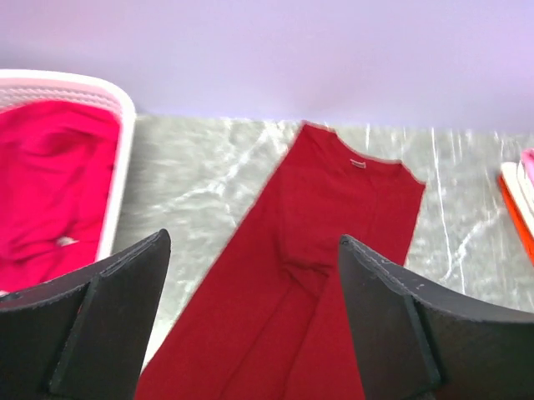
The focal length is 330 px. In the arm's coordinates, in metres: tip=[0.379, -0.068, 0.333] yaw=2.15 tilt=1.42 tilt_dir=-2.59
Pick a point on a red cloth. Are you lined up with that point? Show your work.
Red cloth: pixel (262, 332)
Going straight down, the gripper lands at: (215, 338)
Gap right in the picture ≈ 0.061 m
Gap up in the picture ≈ 0.010 m
Picture right, in the arm's axes = (cos(yaw), sin(yaw)) = (cos(2.15), sin(2.15)) = (-0.547, 0.837)
Picture up, in the arm's axes = (-sin(yaw), cos(yaw)) = (-0.837, -0.547)
Move = gap right × picture right + gap up × picture up = 0.061 × (-0.547, 0.837) + 0.010 × (-0.837, -0.547) = (-0.042, 0.046) m
Goal = tip + move = (0.379, -0.068) + (-0.042, 0.046) = (0.337, -0.022) m
Distance to move = √((-0.042)² + 0.046²) = 0.062 m
Lined up (within 0.02 m)? 0.062 ≥ 0.02, so no
